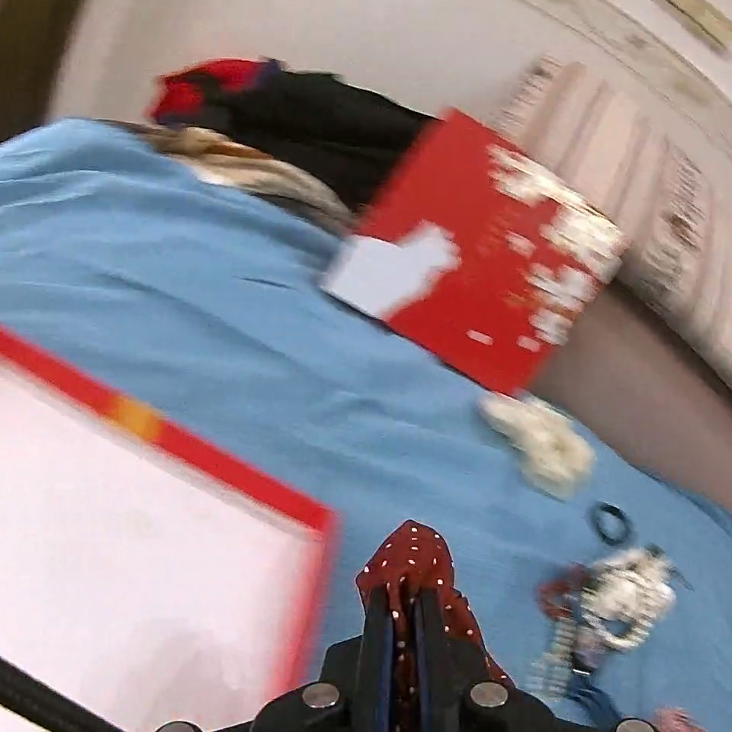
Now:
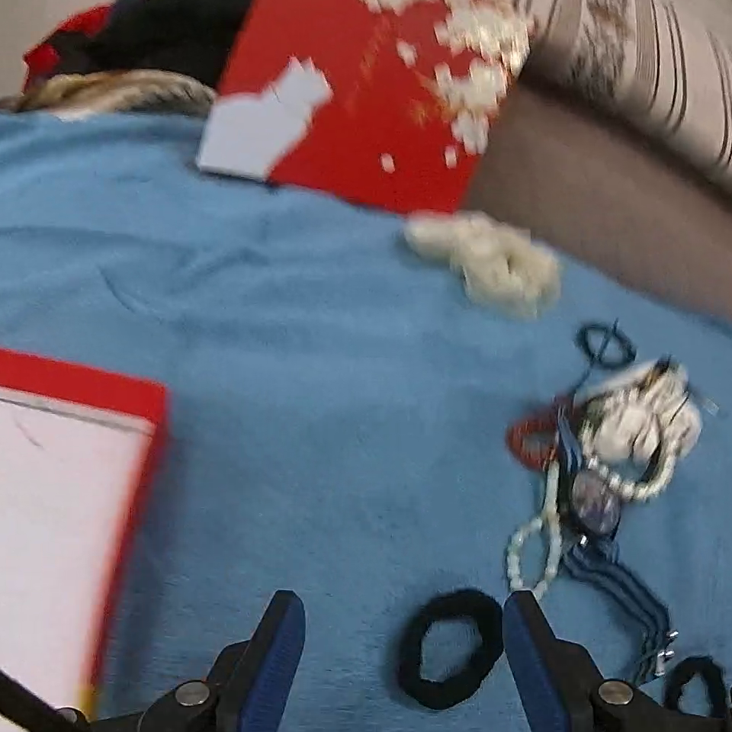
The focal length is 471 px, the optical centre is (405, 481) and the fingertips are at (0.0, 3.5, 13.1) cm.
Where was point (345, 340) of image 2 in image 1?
[440, 499]
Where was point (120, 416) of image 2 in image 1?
[297, 527]
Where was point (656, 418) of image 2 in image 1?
[641, 593]
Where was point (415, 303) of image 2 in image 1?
[486, 471]
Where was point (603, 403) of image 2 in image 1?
[605, 576]
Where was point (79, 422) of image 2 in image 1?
[254, 517]
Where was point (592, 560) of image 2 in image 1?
[580, 685]
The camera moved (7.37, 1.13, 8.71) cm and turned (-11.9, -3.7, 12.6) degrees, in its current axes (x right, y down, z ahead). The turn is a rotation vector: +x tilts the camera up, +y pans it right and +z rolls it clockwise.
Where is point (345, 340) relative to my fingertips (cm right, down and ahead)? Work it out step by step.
In image 1: (440, 499)
Lens distortion: small
Corrected for the turn = (440, 499) rotated by (11.9, 3.7, -12.6) degrees = (464, 389)
Parallax in x = 464 - 345 = 119 px
Pixels from centre = 464 - 405 = 59 px
Depth = (focal length * move right - pixels from centre * move ahead) / parallax = (471 * 7.37 - 59 * 8.71) / 119 = (3471.27 - 513.89) / 119 = 2957.38 / 119 = 24.9 cm
Right of the camera: about -3.3 cm
Down from the camera: about -7.8 cm
From the fingertips = (right, down, depth) - fingertips = (-3.3, -7.8, 24.9) - (0.0, 3.5, 13.1) = (-3.3, -11.3, 11.8) cm
Between the fingers? no
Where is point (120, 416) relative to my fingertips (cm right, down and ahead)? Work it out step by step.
In image 1: (297, 527)
Lens distortion: too large to triangulate
Depth: about 17.0 cm
Right of the camera: about -11.9 cm
Down from the camera: about -2.7 cm
From the fingertips = (right, down, depth) - fingertips = (-11.9, -2.7, 17.0) - (0.0, 3.5, 13.1) = (-11.9, -6.2, 3.9) cm
Between the fingers? no
